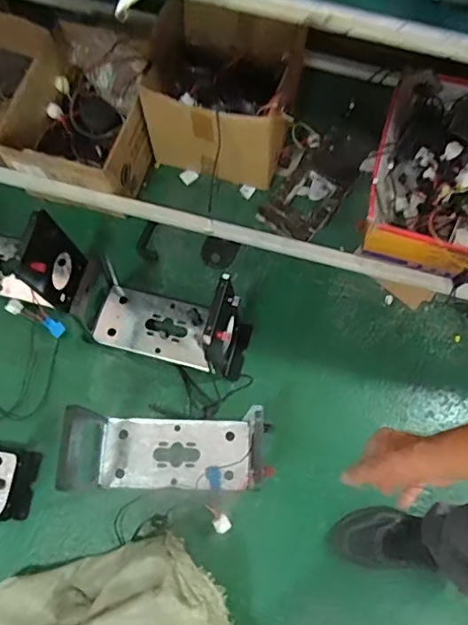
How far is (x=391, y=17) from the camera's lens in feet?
1.822

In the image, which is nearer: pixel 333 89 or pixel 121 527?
pixel 121 527

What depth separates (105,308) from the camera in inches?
47.14

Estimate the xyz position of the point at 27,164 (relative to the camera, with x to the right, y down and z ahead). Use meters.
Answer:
(-0.439, -0.316, 1.138)

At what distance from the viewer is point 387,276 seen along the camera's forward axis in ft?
3.741

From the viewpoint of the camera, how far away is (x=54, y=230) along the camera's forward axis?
1088 millimetres

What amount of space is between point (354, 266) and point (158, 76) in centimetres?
60.4

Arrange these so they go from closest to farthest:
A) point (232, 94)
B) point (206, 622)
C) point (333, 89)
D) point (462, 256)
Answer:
point (206, 622) → point (462, 256) → point (232, 94) → point (333, 89)

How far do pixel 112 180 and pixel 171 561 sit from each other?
0.761 m

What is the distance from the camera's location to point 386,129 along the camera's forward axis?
1298 mm

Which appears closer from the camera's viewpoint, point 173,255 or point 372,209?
point 372,209

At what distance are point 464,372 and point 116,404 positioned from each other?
0.789 metres

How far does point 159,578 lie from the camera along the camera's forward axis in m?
0.901

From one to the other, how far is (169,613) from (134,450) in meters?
0.331

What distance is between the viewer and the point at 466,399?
3.915 feet

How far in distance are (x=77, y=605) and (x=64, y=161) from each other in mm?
865

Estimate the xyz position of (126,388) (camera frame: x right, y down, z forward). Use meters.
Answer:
(-0.233, 0.165, 1.165)

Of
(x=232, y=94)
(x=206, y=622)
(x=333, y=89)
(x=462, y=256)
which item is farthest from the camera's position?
(x=333, y=89)

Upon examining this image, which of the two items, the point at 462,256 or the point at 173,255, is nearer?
the point at 462,256

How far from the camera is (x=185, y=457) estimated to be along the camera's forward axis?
3.644ft

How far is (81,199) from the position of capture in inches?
47.26

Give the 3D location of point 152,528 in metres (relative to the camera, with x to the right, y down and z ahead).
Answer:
(-0.165, 0.438, 1.093)

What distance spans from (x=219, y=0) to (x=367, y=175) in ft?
2.701
